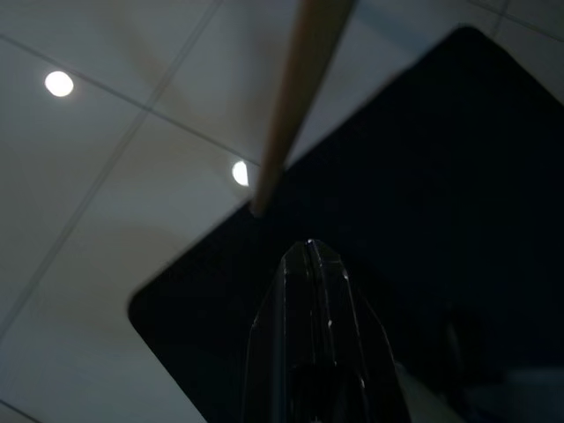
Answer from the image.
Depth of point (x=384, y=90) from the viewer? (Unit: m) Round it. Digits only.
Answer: 0.77
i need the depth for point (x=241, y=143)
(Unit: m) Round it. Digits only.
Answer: 0.71
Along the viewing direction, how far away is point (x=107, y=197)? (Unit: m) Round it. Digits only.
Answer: 0.67
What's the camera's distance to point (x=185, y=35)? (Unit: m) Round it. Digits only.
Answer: 0.76
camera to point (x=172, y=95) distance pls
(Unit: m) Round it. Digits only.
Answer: 0.73
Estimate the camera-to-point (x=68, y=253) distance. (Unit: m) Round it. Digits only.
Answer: 0.65
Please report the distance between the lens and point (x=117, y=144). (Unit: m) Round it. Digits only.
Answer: 0.70
